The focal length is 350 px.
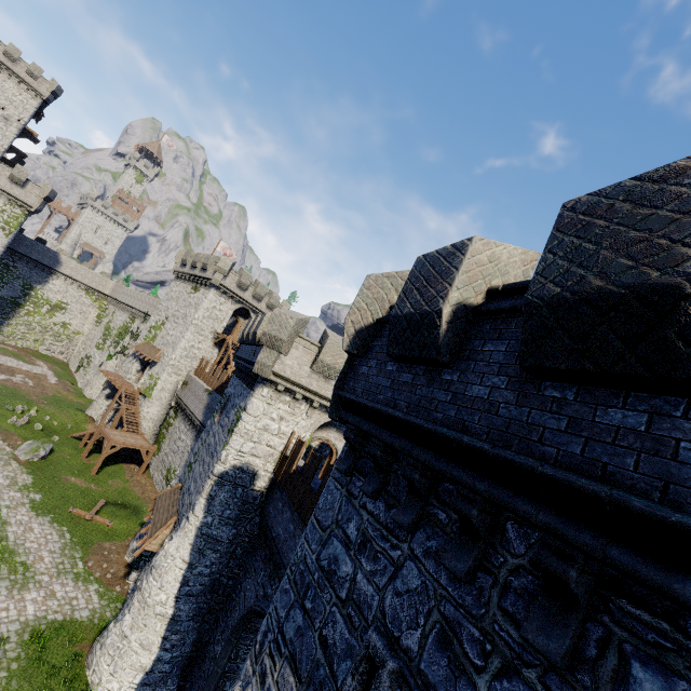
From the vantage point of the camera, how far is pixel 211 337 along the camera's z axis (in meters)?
39.7

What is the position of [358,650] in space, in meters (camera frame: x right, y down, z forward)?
(0.17, 3.82, 4.32)

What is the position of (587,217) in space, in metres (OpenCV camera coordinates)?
(2.25, -1.19, 3.21)

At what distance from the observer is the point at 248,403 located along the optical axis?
16.5 m

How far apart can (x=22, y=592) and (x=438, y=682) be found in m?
22.4

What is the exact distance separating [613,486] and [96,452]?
1606 inches

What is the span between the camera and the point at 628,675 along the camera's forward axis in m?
2.36

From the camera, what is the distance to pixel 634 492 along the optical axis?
94.5 inches

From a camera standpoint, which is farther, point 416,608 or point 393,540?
point 393,540

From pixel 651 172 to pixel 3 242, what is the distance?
206 feet

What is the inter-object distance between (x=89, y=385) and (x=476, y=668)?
193 ft

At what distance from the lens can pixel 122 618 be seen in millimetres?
14625

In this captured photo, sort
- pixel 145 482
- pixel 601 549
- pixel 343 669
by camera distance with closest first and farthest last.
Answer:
pixel 601 549 < pixel 343 669 < pixel 145 482

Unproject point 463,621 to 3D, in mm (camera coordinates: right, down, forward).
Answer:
(1175, 2742, 3434)

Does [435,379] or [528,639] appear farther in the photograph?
[435,379]

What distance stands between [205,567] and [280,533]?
461cm

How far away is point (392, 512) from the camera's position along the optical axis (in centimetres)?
498

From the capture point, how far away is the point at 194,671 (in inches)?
601

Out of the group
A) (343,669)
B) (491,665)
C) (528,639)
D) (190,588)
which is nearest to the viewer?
(528,639)

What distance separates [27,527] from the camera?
20.4 meters

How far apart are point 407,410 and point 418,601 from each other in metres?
2.24

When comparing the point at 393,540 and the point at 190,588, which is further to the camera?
the point at 190,588

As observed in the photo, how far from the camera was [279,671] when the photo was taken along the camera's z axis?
5410 mm
